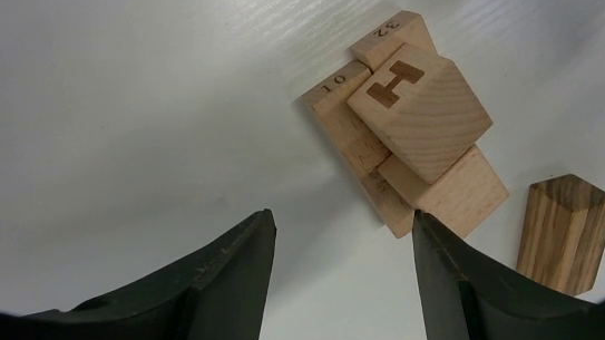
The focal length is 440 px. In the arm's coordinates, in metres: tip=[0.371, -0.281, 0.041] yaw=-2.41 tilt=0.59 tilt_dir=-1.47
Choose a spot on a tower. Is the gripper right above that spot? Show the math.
Tower: pixel (415, 127)
Spot straight below the gripper: (314, 183)
Error right in the image ≈ 0.020 m
Error up in the image ≈ 0.034 m
Image right, in the arm's axes = (cos(yaw), sin(yaw)) = (cos(-2.41), sin(-2.41)) = (-0.744, -0.668)
Image up, in the arm's axes = (-sin(yaw), cos(yaw)) = (0.668, -0.744)
Move = error right · image right + error up · image up = 0.020 · (-0.744, -0.668) + 0.034 · (0.668, -0.744) = (0.008, -0.039) m
Goal = tip + move = (0.371, -0.281) + (0.008, -0.039) = (0.379, -0.320) m
Distance to move = √(0.008² + (-0.039)²) = 0.040 m
Lined up (within 0.02 m)? 0.040 ≥ 0.02, so no
